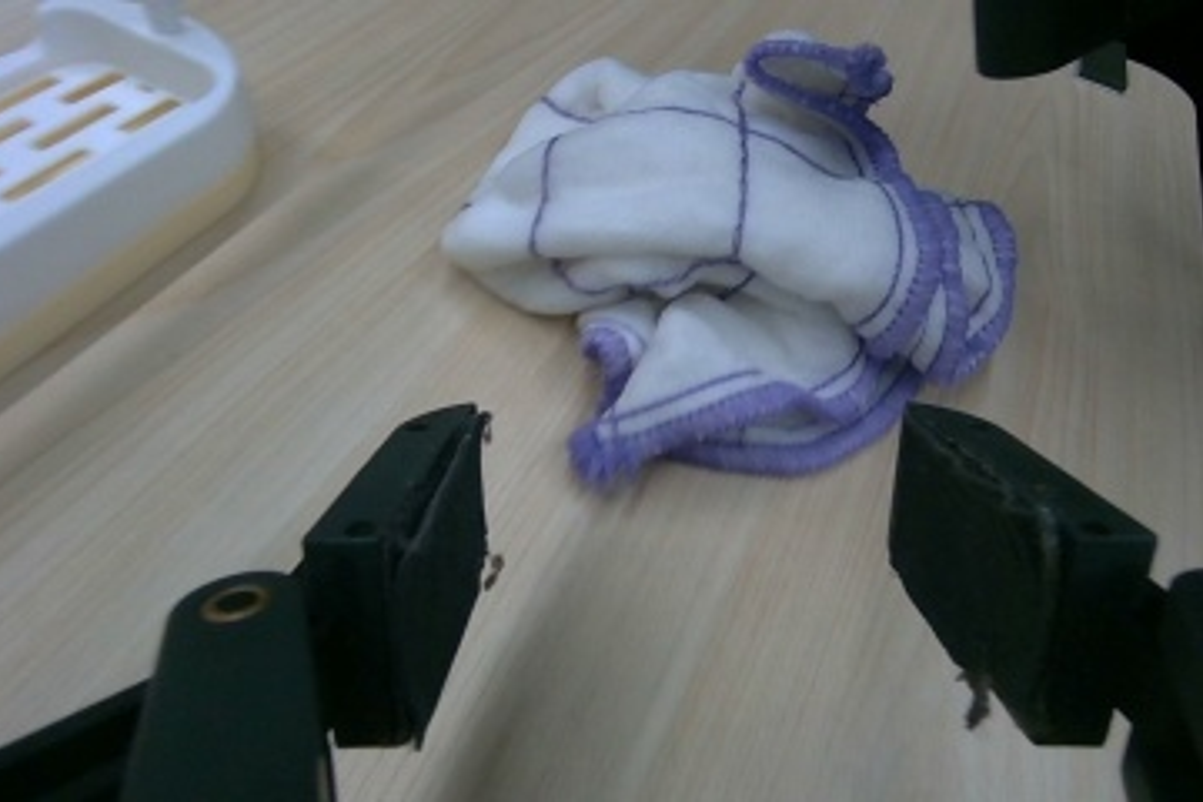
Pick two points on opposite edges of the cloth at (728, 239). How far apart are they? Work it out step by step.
Actual span: about 12.0 cm
Edges: (623, 64), (854, 448)
Span in pixels = sqrt((854 - 623)^2 + (448 - 64)^2) = 448 px
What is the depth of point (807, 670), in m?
0.140
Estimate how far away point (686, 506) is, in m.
0.156
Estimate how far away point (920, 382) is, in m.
0.186
